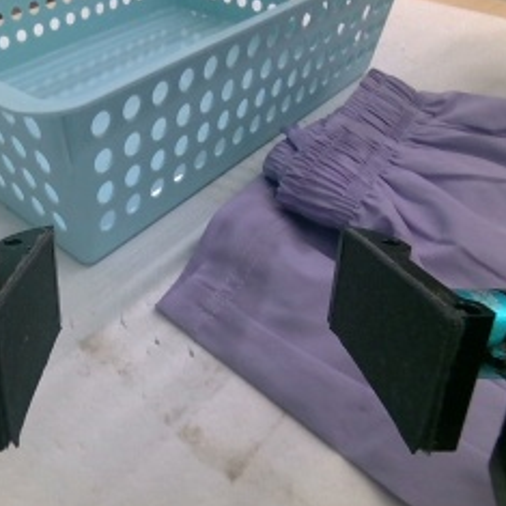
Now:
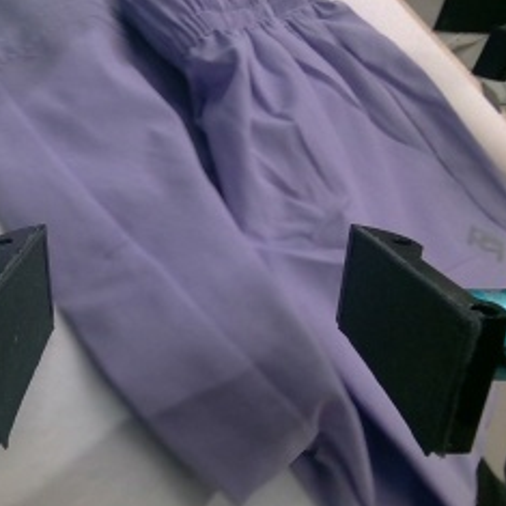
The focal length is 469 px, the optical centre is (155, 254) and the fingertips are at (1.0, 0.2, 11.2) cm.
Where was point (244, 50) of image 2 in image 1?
[389, 202]
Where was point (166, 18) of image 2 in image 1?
[322, 207]
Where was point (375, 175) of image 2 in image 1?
out of view
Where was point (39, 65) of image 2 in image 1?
[258, 287]
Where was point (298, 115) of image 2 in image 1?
[457, 236]
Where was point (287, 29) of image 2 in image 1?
[412, 147]
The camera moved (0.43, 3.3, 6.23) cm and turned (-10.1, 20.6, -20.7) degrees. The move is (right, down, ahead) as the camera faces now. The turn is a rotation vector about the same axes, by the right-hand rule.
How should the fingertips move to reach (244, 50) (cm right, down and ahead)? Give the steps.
Same point in image 1: (389, 202)
Lens distortion: small
Corrected for the turn = (389, 202) rotated by (10.1, -20.6, 20.7) degrees = (226, 178)
Parallax in y = 178 − 50 = 128 px
Pixels from centre = 178 − 254 = -76 px
Depth = (focal length × move down − pixels from centre × move ahead) / parallax = (469 × 3.3 − (-76) × 6.23) / 128 = (1547.7 − (-473.48)) / 128 = 2021.18 / 128 = 15.8 cm
Right of the camera = (x − centre x) × depth / focal length = (244 − 155) × 15.8 / 469 = 3.0 cm
Down from the camera = (y − centre y) × depth / focal length = (50 − 254) × 15.8 / 469 = -6.9 cm
From the fingertips = (right, down, depth) − fingertips = (3.0, -6.9, 15.8) − (1.0, 0.2, 11.2) = (2.0, -7.1, 4.6) cm
Between the fingers? no
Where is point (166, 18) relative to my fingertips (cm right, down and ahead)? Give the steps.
Same point in image 1: (322, 207)
Lens distortion: small
Corrected for the turn = (322, 207) rotated by (10.1, -20.6, 20.7) degrees = (172, 159)
Parallax in y = 159 − 18 = 141 px
Pixels from centre = 159 − 254 = -95 px
Depth = (focal length × move down − pixels from centre × move ahead) / parallax = (469 × 3.3 − (-95) × 6.23) / 141 = (1547.7 − (-591.85)) / 141 = 2139.55 / 141 = 15.2 cm
Right of the camera = (x − centre x) × depth / focal length = (166 − 155) × 15.2 / 469 = 0.4 cm
Down from the camera = (y − centre y) × depth / focal length = (18 − 254) × 15.2 / 469 = -7.6 cm
From the fingertips = (right, down, depth) − fingertips = (0.4, -7.6, 15.2) − (1.0, 0.2, 11.2) = (-0.6, -7.8, 4.0) cm
Between the fingers? no
